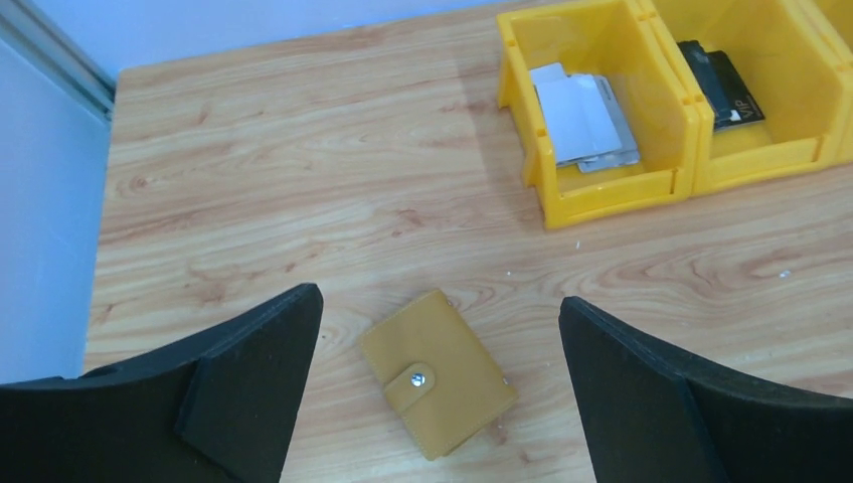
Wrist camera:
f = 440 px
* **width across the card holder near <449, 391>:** 0.079 m
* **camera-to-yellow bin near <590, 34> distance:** 0.389 m
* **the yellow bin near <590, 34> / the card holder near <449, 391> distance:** 0.332 m
